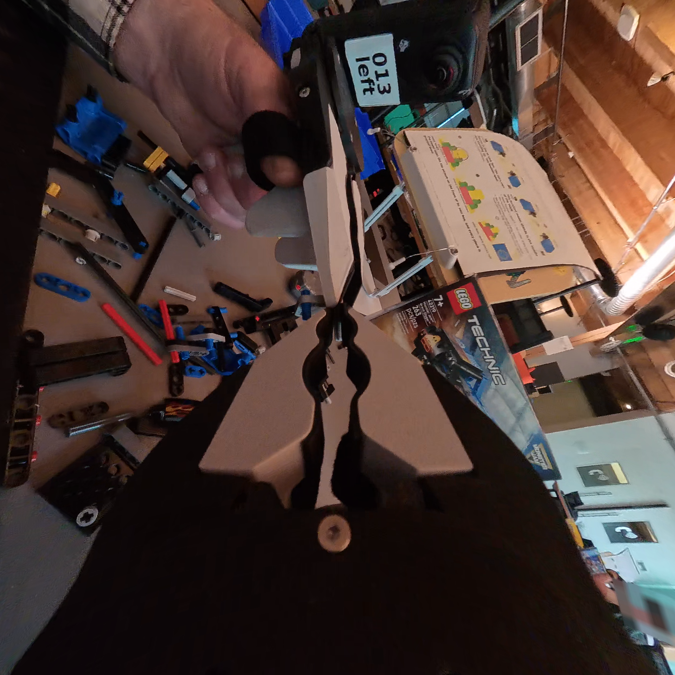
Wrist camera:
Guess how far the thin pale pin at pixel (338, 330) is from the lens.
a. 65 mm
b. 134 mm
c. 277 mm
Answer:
b
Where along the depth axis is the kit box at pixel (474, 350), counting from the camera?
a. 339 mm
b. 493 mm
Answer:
a
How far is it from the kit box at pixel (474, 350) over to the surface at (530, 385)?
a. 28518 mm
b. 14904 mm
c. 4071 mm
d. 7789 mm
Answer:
c
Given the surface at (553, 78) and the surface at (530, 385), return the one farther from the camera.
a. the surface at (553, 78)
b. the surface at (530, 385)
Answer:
a
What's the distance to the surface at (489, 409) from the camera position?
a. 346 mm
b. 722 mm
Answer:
a
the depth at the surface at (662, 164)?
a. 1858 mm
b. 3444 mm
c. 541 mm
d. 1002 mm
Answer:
b
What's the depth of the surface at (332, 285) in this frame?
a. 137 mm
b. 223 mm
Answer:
a
